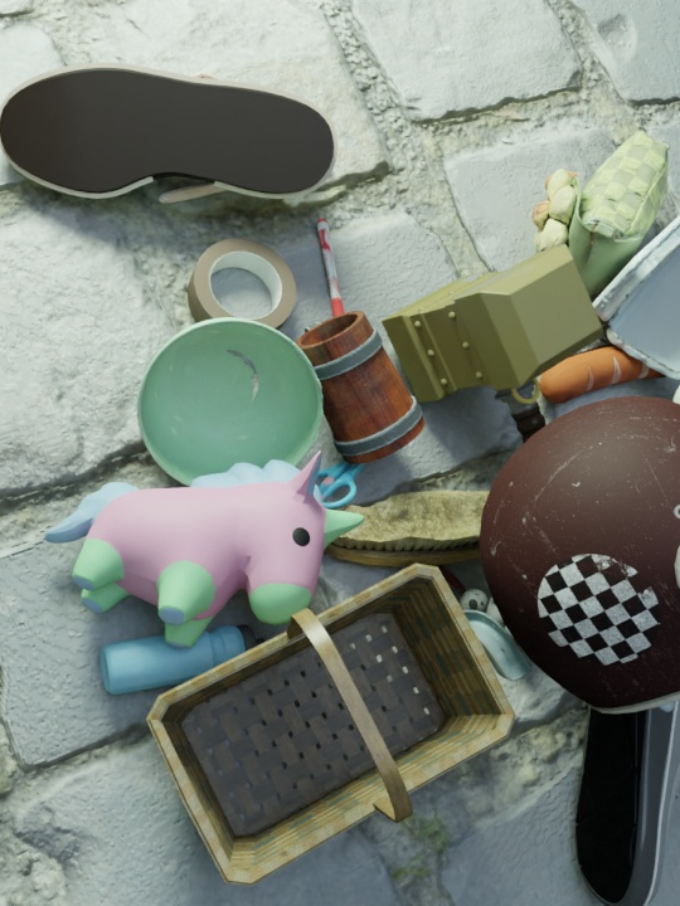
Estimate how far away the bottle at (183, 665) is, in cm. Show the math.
Edges: (100, 668), (254, 644)
Actual size ≈ 12.4 cm
Size in the image = sqrt((254 - 100)^2 + (668 - 644)^2) = 156 px
Focal length ≈ 1160 px
Distance from the camera = focal length * actual size / size in the image = 1160 * 12.4 / 156 = 92.2 cm
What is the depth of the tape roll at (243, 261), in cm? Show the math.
Edges: (187, 286), (296, 286)
Actual size ≈ 9.8 cm
Size in the image = 296 - 187 = 109 px
Distance from the camera = focal length * actual size / size in the image = 1160 * 9.8 / 109 = 104.3 cm
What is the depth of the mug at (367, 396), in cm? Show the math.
Edges: (325, 319), (392, 454)
Actual size ≈ 13.1 cm
Size in the image = sqrt((392 - 325)^2 + (454 - 319)^2) = 151 px
Distance from the camera = focal length * actual size / size in the image = 1160 * 13.1 / 151 = 100.6 cm
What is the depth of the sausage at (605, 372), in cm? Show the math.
Edges: (539, 389), (641, 362)
Actual size ≈ 10.4 cm
Size in the image = sqrt((641 - 539)^2 + (389 - 362)^2) = 106 px
Distance from the camera = focal length * actual size / size in the image = 1160 * 10.4 / 106 = 113.8 cm
